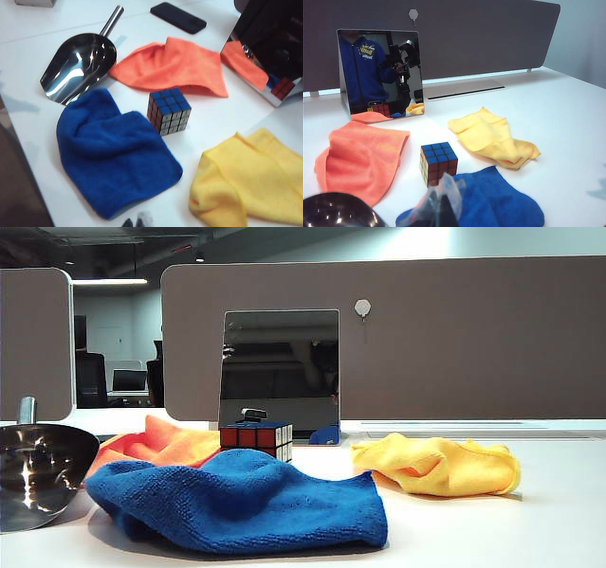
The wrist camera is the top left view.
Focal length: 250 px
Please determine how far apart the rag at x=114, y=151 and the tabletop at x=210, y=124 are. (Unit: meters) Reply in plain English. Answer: It's about 0.204 metres.
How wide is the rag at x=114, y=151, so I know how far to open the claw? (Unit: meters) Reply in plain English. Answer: That'd be about 0.151 metres.
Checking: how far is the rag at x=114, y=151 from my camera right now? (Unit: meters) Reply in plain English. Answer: 0.390 metres.
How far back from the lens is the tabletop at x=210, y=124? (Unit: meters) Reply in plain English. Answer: About 0.492 metres.
